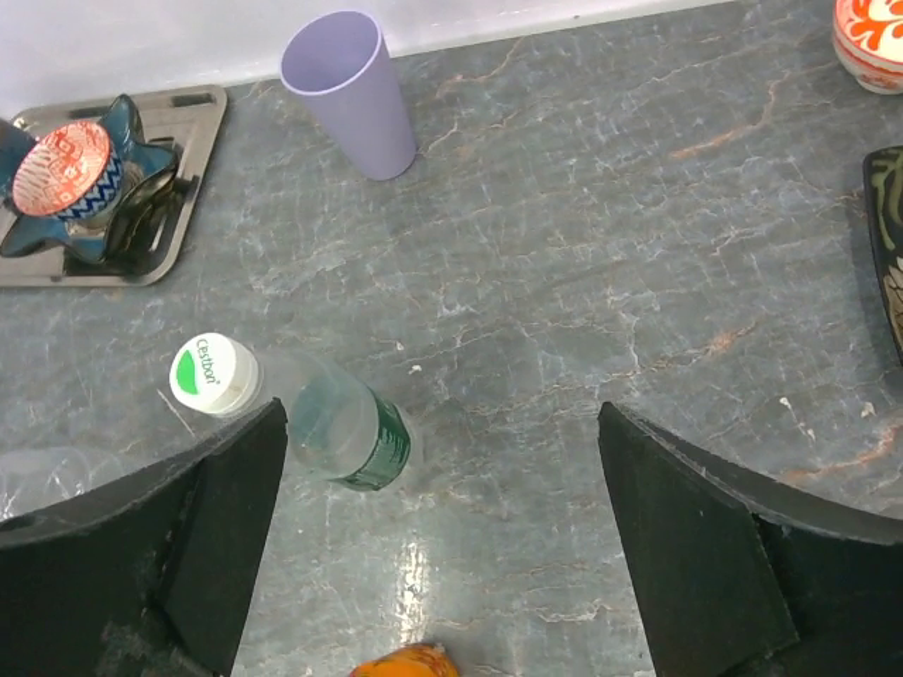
- If the rule is 'grab the orange bottle seen at x=418, y=659 unless it is closer to the camera than the small white-and-green plastic cap seen at x=215, y=373', should the orange bottle seen at x=418, y=659 be grabbed?
- Yes
- For a loop over y counting down from height-1 in top-left-origin pixel coordinates, which is reached first, the orange bottle seen at x=418, y=659 or the lilac cup seen at x=336, y=66?
- The orange bottle
- From the camera's perspective, if the gripper moves sideways to knock the small white-and-green plastic cap seen at x=215, y=373 aside, is the gripper side farthest from the small white-and-green plastic cap seen at x=215, y=373 its right or left?
- Right
- Loading items starting from the right side of the image, is the orange bottle seen at x=418, y=659 loaded before or after the small white-and-green plastic cap seen at x=215, y=373?
- Before
- Cutting away the image from the bottom up, is the orange bottle seen at x=418, y=659 gone before the small white-and-green plastic cap seen at x=215, y=373?
- Yes
